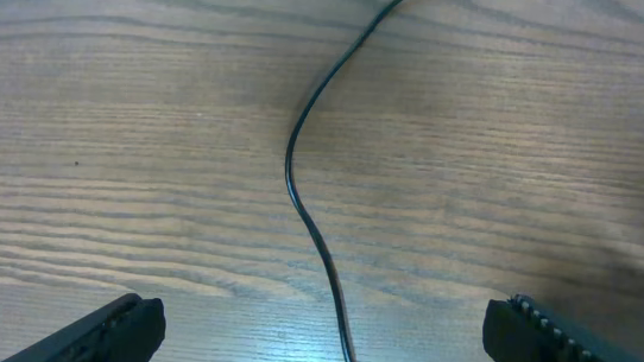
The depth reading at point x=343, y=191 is 11.3 inches.
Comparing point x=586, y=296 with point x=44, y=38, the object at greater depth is point x=44, y=38.
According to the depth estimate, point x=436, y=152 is 11.3 inches from the camera.
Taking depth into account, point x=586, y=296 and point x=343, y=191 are 7.4 inches apart.
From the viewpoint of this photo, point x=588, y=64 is 11.4 inches away.
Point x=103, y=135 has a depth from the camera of 11.9 inches.
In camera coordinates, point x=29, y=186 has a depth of 11.9 inches.
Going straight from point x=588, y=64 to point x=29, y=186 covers 17.4 inches.
